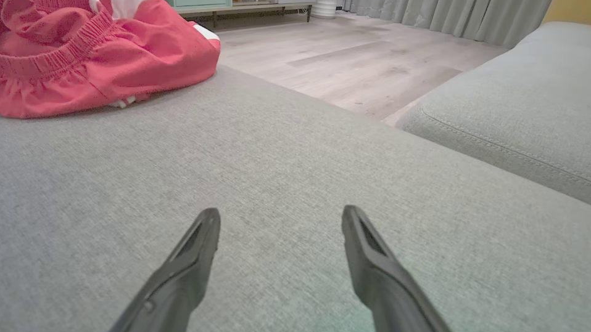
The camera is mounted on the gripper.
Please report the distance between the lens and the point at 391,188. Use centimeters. It's about 20.0 cm away.
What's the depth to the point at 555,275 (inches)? 6.0 in or so.
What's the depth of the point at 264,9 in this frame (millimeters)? Maybe 2988 mm.
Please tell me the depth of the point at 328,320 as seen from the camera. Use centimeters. It's 11.7 cm away.
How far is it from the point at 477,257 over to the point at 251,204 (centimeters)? Roughly 12.1 cm in a straight line.
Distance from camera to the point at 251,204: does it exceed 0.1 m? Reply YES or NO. YES.
